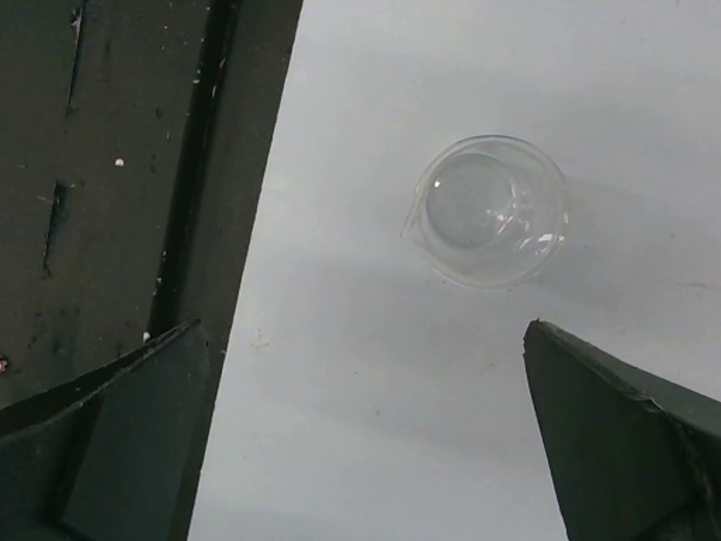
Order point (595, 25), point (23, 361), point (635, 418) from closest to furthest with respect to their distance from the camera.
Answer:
point (635, 418) < point (595, 25) < point (23, 361)

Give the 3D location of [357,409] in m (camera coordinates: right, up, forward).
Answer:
(-0.001, -0.074, 0.293)

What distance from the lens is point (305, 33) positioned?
0.265m

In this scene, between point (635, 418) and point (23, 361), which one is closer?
point (635, 418)

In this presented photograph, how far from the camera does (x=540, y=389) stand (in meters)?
0.135

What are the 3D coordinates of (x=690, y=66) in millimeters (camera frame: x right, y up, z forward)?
(155, 96, 253)

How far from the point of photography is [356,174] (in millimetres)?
274

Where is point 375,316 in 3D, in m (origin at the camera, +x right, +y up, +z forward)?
(0.008, -0.024, 0.284)

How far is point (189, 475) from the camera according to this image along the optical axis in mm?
310

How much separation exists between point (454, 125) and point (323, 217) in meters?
0.078

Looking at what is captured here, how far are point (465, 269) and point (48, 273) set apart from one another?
217 millimetres

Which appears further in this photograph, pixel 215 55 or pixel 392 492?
pixel 392 492

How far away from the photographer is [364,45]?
264 millimetres

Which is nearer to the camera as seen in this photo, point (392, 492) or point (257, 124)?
point (257, 124)

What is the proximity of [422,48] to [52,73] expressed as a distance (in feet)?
0.599

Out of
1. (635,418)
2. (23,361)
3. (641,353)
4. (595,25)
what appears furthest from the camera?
(23,361)

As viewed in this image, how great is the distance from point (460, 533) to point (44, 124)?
306 mm

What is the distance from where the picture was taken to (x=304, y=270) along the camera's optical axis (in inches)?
11.17

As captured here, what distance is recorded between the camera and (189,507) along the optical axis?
1.026ft

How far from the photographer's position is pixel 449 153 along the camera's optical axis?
0.268 meters

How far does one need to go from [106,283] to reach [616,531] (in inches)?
10.43

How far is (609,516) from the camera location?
97 mm
